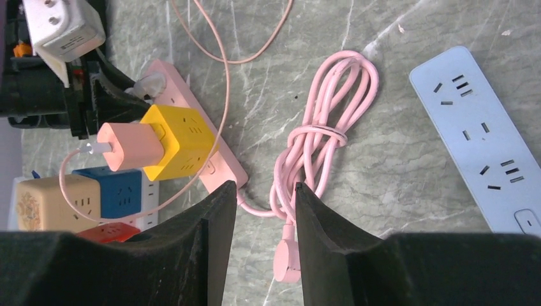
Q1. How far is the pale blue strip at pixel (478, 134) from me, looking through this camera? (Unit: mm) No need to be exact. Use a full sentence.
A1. The z-distance from the camera to the pale blue strip at pixel (478, 134) is 202mm.

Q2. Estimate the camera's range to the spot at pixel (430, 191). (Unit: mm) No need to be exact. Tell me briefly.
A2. The camera depth at the spot at pixel (430, 191) is 243mm.

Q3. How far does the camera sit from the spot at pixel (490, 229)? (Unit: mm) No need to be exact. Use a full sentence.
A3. In this image, the depth of the spot at pixel (490, 229) is roughly 221mm.

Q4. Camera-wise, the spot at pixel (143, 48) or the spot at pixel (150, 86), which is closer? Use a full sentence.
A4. In the depth comparison of the spot at pixel (143, 48) and the spot at pixel (150, 86), the closer one is the spot at pixel (150, 86).

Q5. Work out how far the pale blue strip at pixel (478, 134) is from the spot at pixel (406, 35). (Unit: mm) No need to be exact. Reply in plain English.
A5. Straight-line distance, the pale blue strip at pixel (478, 134) to the spot at pixel (406, 35): 107mm.

